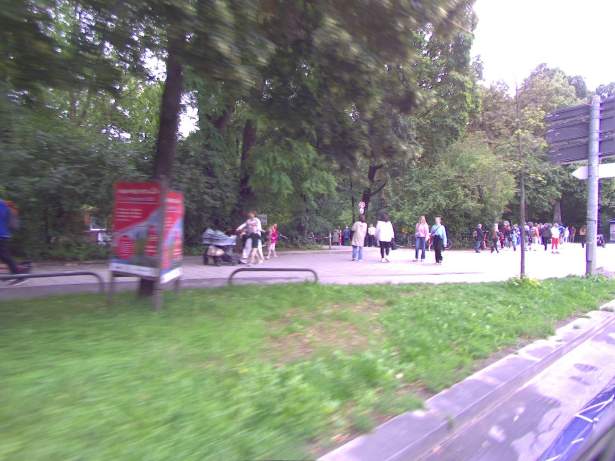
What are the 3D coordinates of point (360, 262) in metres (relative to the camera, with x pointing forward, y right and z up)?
(13.25, 1.81, -1.05)

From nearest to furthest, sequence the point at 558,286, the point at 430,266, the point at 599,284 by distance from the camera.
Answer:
the point at 558,286 → the point at 599,284 → the point at 430,266

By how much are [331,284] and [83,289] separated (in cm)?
430

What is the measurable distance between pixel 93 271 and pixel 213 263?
536cm

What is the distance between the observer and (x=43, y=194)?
9.60 meters

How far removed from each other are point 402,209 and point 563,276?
54.2 ft

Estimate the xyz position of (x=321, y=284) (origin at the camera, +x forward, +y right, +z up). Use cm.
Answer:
(748, 26, -102)

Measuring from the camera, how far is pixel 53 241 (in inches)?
436

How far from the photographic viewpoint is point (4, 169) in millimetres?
8910

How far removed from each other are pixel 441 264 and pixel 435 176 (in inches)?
672

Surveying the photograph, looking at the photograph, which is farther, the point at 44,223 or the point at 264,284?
the point at 44,223

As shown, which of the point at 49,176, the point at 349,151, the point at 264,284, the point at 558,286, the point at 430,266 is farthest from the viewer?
the point at 430,266

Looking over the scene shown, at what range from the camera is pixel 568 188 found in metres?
40.7

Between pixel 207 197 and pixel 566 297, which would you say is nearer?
pixel 566 297

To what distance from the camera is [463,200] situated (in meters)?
26.0

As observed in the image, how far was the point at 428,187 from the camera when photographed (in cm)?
2719

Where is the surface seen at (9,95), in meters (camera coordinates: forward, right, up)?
(3.23, -2.67, 1.16)

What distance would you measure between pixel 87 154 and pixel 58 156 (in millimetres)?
900

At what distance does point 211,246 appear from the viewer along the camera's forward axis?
1084 centimetres

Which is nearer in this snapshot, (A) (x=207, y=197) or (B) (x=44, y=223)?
(B) (x=44, y=223)

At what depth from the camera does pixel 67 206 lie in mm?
9653

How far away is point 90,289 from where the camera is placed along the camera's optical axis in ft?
21.6

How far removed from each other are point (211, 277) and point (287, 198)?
596cm
